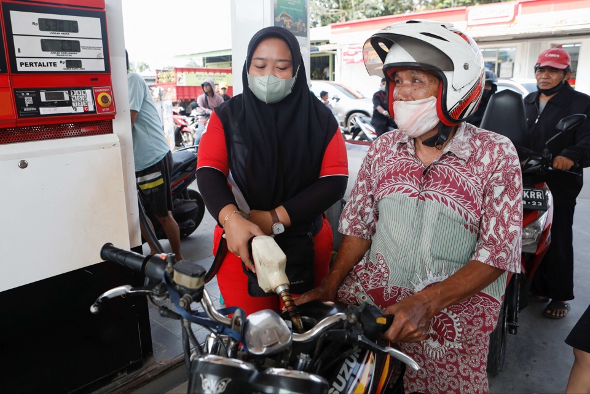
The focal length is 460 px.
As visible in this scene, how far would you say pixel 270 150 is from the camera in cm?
196

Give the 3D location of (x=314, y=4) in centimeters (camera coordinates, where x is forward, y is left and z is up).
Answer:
(3106, -134, 1292)

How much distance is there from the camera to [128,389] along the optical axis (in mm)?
2613

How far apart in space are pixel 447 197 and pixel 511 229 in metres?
0.21

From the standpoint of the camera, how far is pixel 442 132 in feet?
5.15

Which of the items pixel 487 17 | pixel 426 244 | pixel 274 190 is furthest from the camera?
pixel 487 17

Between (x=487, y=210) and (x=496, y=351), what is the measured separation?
178 cm

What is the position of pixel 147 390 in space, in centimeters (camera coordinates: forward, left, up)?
(269, 86, -113)

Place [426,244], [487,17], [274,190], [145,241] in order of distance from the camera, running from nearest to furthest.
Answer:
[426,244], [274,190], [145,241], [487,17]

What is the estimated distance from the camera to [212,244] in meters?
5.34

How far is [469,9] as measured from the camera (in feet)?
57.0

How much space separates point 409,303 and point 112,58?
1893 millimetres

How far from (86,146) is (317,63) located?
2651 cm

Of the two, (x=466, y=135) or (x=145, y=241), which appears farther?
(x=145, y=241)

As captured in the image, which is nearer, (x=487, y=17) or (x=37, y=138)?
(x=37, y=138)

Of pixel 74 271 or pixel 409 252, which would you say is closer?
pixel 409 252

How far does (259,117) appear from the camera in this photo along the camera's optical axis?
1994mm

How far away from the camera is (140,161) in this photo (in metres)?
3.92

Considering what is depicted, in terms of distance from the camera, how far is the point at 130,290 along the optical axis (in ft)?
3.34

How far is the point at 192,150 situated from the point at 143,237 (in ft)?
4.45

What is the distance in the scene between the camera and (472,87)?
156 cm

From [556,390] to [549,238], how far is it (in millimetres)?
981

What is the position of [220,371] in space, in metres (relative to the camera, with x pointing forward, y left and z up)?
(0.87, 0.14, -0.33)
